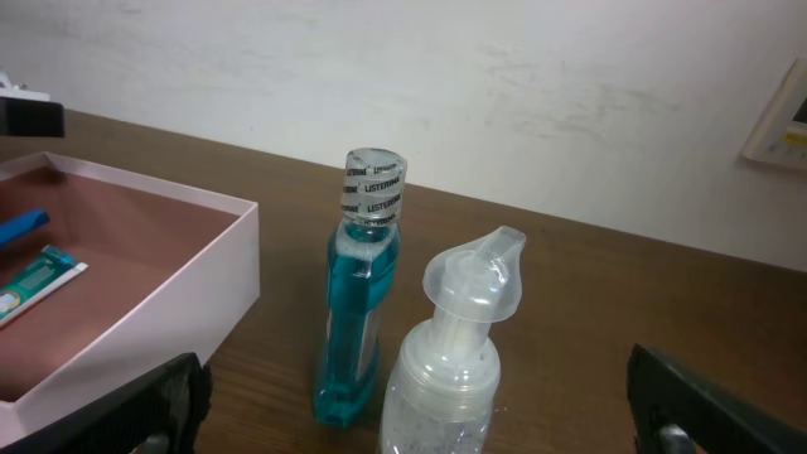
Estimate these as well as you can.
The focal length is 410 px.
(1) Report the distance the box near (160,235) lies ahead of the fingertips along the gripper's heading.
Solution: Along the gripper's pointing direction, the box near (160,235) lies ahead of the fingertips by 24 cm.
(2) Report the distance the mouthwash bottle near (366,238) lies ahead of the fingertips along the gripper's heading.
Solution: Along the gripper's pointing direction, the mouthwash bottle near (366,238) lies ahead of the fingertips by 12 cm.
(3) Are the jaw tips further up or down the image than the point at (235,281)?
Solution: The jaw tips are further down in the image.
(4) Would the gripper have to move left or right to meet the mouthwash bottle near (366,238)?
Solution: With respect to the fingers, the mouthwash bottle near (366,238) is located on the left.
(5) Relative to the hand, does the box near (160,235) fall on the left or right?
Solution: The box near (160,235) is positioned to the gripper's left.
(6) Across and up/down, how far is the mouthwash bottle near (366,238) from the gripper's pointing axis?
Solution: To line the gripper up with the mouthwash bottle near (366,238) in its own frame, it should move 2 cm left and 2 cm down.
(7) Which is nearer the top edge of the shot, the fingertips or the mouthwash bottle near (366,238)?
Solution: The mouthwash bottle near (366,238) is closer to the top edge than the fingertips.
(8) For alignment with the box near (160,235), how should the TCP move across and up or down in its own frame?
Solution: The in-plane displacement from the gripper axis to the box near (160,235) amounts to 21 cm left and 8 cm down.
